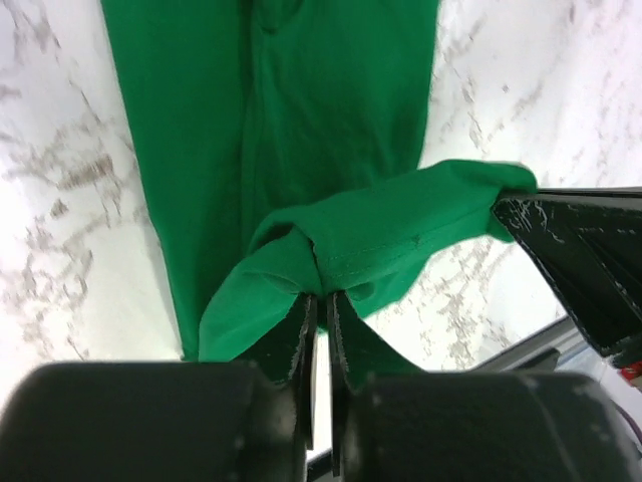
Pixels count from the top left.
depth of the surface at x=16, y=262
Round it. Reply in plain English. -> Approximately 0.18 m.
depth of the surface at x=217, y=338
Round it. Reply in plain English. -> Approximately 0.20 m.
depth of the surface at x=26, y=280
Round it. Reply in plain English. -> Approximately 0.19 m.
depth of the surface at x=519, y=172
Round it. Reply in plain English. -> Approximately 0.19 m.
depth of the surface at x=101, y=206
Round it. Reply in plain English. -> Approximately 0.19 m.
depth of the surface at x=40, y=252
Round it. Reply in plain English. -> Approximately 0.19 m.
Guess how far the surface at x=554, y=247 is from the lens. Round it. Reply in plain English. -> 0.17 m, roughly.
